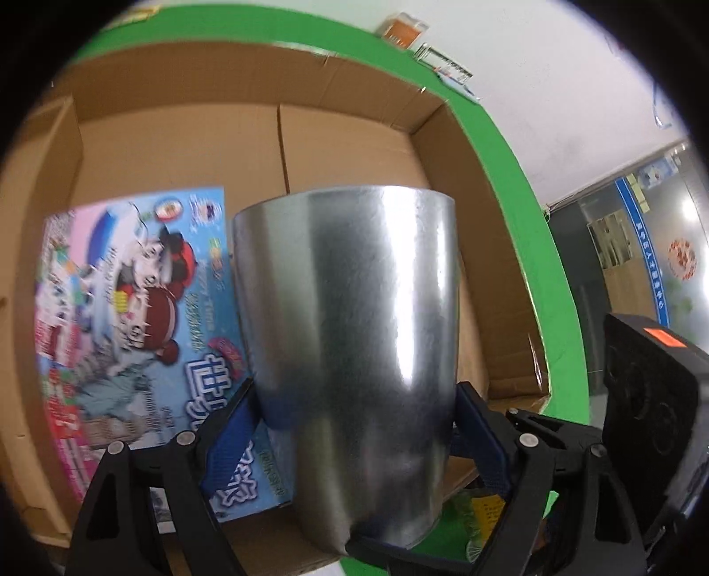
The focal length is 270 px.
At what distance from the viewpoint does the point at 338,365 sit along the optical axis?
0.268 ft

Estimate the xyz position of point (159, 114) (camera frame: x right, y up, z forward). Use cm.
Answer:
(-17.4, 17.1, 14.8)

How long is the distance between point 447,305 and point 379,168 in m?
0.206

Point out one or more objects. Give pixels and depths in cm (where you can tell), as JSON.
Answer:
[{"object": "steel cup", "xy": [350, 332], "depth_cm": 8.0}, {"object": "orange sticker", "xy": [663, 335]}, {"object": "cardboard box", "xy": [355, 133], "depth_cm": 24.3}]

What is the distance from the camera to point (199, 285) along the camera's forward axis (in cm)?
11.6

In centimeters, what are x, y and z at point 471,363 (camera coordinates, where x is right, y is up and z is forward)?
(11.1, -5.5, 23.9)

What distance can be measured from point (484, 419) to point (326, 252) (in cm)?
7.7

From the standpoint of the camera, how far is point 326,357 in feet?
0.268

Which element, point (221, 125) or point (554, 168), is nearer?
point (221, 125)

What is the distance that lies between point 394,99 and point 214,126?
0.598 ft

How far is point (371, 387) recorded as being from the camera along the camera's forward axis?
82 millimetres

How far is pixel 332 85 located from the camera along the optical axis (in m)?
0.196

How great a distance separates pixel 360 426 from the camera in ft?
0.272

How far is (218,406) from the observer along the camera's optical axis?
0.109 m

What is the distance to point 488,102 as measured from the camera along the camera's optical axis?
0.703 metres

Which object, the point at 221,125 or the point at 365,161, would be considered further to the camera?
the point at 365,161

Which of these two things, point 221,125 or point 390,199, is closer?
point 390,199

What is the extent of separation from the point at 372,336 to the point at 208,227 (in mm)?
106
